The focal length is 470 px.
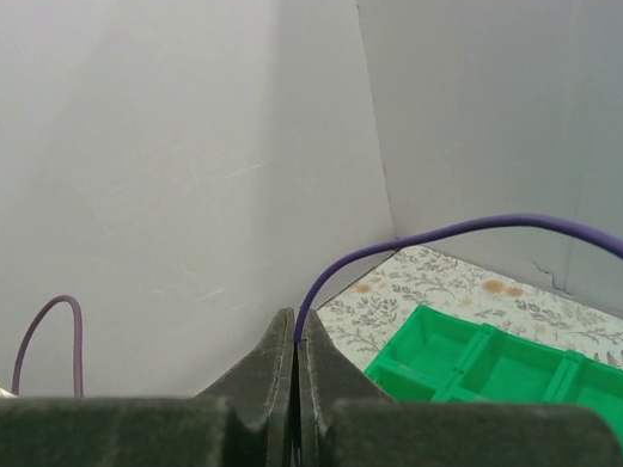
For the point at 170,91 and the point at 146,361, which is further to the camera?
the point at 146,361

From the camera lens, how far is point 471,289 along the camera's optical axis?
36.14 inches

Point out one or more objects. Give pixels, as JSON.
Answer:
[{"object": "thin purple-blue cable", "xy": [421, 235]}]

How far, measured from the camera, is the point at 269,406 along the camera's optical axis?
0.073 meters

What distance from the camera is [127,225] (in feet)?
2.357

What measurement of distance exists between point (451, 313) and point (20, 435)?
89.9 centimetres

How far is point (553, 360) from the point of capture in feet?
2.280

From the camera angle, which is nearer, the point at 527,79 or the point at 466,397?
the point at 466,397

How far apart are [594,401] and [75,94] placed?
0.825 metres

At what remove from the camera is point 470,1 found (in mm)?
743

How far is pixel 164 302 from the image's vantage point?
795 millimetres

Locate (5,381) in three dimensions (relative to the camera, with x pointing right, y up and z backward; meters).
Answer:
(-0.448, -0.216, -0.659)

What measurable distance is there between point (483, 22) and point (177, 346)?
2.432ft

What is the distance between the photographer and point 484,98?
80.1cm

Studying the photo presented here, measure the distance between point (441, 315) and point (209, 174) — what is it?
0.462 metres

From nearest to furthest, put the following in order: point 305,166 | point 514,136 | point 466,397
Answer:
1. point 466,397
2. point 514,136
3. point 305,166

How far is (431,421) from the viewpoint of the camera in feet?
0.108

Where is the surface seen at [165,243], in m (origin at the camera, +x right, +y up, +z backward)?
(-0.240, -0.016, -0.768)
